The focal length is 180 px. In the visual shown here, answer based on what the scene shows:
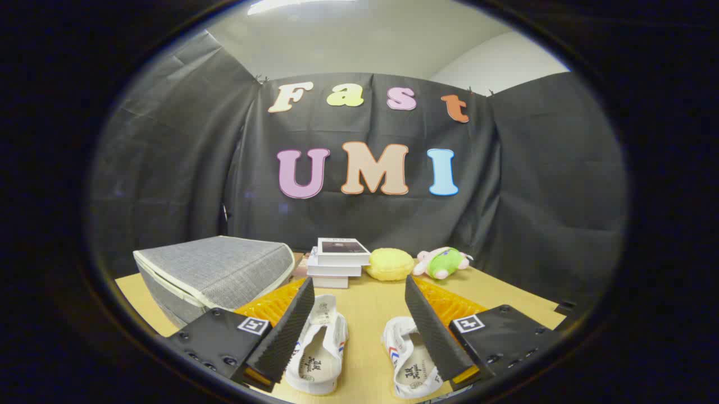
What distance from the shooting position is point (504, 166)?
932mm

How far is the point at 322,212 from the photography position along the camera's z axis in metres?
1.000

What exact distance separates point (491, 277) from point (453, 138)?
0.946m

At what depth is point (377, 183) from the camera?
1.001 metres

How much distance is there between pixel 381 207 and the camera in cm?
100.9

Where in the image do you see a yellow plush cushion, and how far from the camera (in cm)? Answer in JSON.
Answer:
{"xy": [391, 265], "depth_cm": 56.6}

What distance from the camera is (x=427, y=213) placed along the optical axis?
3.296 ft

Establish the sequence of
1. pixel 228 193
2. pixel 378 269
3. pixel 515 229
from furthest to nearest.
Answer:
1. pixel 228 193
2. pixel 515 229
3. pixel 378 269

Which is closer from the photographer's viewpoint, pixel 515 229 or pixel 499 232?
pixel 515 229

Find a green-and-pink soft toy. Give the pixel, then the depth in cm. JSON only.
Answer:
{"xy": [442, 263], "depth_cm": 56.5}

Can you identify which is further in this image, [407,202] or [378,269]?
[407,202]

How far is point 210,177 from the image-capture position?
80.6cm

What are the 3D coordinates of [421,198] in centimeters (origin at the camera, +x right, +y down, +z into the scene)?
(32.5, -7.0, 100.9)

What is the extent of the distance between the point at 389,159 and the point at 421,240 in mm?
561

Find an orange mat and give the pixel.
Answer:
[269,303]

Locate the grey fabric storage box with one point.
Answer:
(216,274)

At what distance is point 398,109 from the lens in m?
0.989

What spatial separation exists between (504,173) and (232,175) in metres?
1.762

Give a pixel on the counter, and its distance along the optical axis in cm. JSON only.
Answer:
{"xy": [364, 309], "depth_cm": 40.0}

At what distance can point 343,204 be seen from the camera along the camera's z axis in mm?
1004

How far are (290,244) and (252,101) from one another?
1.247 meters

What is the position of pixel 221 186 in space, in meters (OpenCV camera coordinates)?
(-0.877, -0.159, 0.875)
